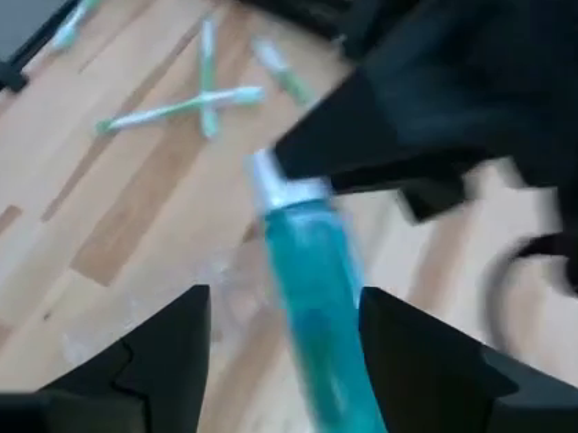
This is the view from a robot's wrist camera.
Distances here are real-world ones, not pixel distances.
The point at (453, 28) lies at a distance from the point at (28, 350) of about 16.0 inches.
The point at (556, 42) and the point at (10, 401) are 5.2 inches apart.
The point at (453, 28) appears at a camera distance of 5.2 inches.
Depth comparison of the point at (556, 42) and the point at (58, 248): the farther is the point at (58, 248).
The estimated depth of the point at (472, 344) from the camera is 3.1 inches.
